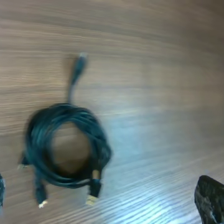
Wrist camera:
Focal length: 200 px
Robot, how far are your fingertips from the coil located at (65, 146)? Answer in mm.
210 mm.
